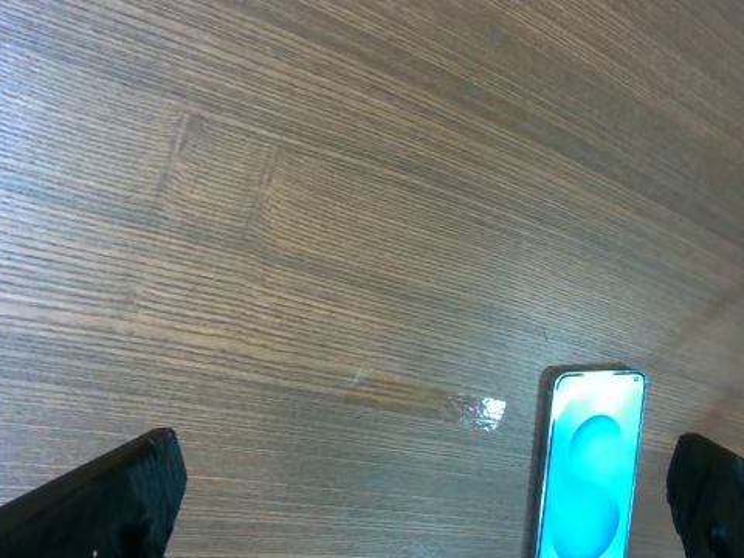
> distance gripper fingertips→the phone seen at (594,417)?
~22.9 cm
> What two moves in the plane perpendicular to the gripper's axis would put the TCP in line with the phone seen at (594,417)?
9.5 cm right, 13.2 cm down
